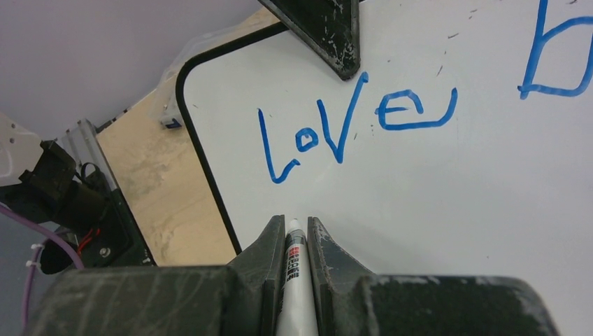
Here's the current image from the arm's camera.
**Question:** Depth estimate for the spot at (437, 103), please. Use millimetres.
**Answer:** The spot at (437, 103) sits about 172 mm away.

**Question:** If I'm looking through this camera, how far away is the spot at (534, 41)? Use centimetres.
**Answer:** 16 cm, roughly.

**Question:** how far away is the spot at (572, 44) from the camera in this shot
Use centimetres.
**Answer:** The depth is 15 cm.

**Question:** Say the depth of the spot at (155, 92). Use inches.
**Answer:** 25 in.

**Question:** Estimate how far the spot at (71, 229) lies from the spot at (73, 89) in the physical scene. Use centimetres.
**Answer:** It comes to 34 cm.

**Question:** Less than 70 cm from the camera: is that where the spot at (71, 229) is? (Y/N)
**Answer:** Y

